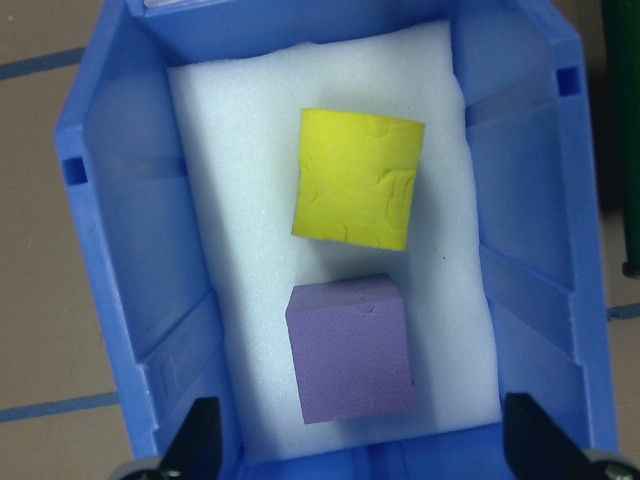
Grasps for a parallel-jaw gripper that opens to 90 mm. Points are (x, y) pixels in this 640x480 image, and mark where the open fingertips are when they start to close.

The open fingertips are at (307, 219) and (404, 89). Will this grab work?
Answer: No

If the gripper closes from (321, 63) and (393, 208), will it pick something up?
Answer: No

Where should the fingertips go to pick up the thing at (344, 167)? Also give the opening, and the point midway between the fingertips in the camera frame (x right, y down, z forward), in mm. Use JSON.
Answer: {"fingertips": [[279, 168], [424, 190]], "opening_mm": 80, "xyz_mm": [15, -34, 252]}

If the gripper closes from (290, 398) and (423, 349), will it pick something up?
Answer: Yes

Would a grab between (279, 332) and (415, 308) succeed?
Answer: Yes

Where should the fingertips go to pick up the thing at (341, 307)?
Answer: [[279, 350], [420, 331]]

